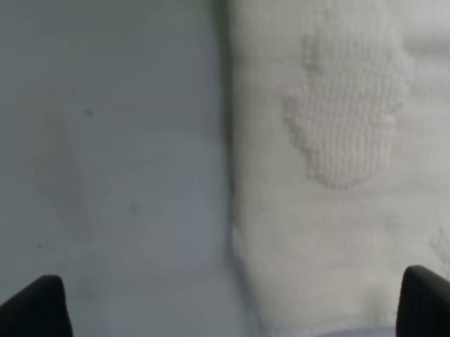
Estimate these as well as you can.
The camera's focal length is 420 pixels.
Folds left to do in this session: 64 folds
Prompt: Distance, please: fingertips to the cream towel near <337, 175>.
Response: 4.0 centimetres

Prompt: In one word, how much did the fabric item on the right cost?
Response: Unknown

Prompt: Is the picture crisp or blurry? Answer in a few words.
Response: Soft and somewhat blurry

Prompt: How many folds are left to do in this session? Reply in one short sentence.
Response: There are 64 folds left to do.

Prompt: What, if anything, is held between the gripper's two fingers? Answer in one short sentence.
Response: Nothing appears to be held between the gripper's fingers.

